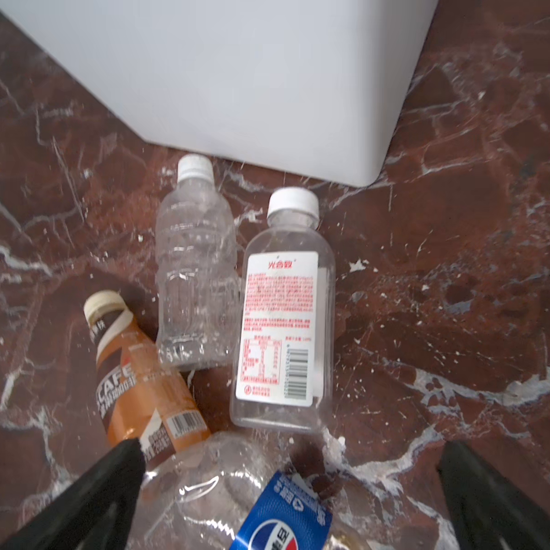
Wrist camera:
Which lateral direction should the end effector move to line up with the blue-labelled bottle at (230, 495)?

Left.

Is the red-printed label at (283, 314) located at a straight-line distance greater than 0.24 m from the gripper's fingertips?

No.

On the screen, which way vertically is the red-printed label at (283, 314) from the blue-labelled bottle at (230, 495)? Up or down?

Up.

